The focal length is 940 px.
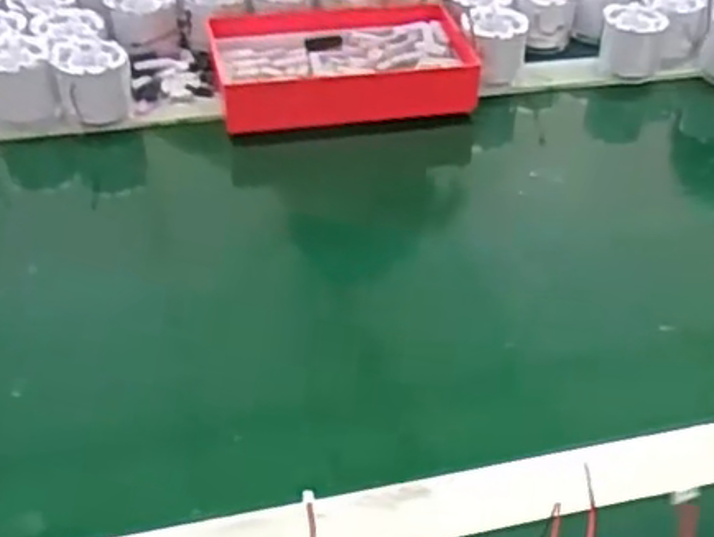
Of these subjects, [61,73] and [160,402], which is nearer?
[61,73]

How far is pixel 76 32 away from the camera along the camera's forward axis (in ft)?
2.688

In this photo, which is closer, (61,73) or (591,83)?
(61,73)

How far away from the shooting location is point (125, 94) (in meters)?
0.793

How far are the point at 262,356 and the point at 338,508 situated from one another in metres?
1.023

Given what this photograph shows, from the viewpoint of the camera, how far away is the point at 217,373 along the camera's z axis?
1.462 meters

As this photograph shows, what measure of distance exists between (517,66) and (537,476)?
1.499 ft

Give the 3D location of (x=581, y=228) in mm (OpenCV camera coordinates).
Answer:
(324, -57, 1356)

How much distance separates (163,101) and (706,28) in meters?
0.493

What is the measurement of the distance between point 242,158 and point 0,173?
197 millimetres

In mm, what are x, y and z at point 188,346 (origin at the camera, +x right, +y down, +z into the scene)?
(-256, 121, 1457)

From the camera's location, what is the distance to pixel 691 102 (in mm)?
912

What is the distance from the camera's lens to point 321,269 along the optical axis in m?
1.462

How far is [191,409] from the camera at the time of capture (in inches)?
57.15

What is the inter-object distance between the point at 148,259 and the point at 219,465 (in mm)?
326

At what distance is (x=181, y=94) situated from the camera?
840 mm

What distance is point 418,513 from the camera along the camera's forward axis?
49.1 centimetres

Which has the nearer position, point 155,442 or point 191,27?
point 191,27

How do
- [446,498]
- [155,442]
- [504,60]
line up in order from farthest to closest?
[155,442] > [504,60] > [446,498]

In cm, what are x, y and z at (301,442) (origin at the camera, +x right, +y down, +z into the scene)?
(-8.8, 27.8, 149.4)

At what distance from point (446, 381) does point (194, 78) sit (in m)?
0.847

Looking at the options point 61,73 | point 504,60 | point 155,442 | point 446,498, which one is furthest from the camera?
point 155,442

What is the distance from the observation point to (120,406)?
143.0cm
